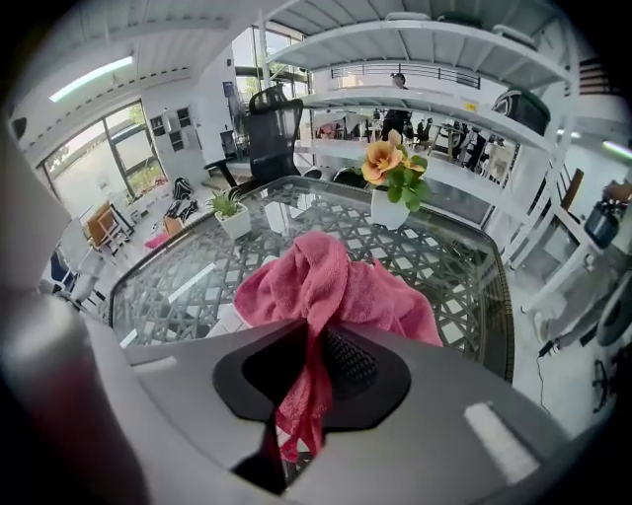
Q: Tell me if the cloth at (325, 287) is beyond 6 cm from the camera.
A: Yes
Q: From where this photo was taken, how far away is point (286, 165)? [cm] Reply in plain English.
A: Its depth is about 95.9 cm.
Q: Please tell me the depth of point (202, 181) as seen from the camera. [cm] Reply in plain English.
A: Point (202, 181) sits about 282.8 cm away.
Q: Could you check which is nearer to the camera, point (296, 121) or point (224, 145)? Reply in plain English.
A: Point (296, 121) is closer.
Q: Is point (452, 278) at a shallower depth than point (263, 203)?
A: Yes
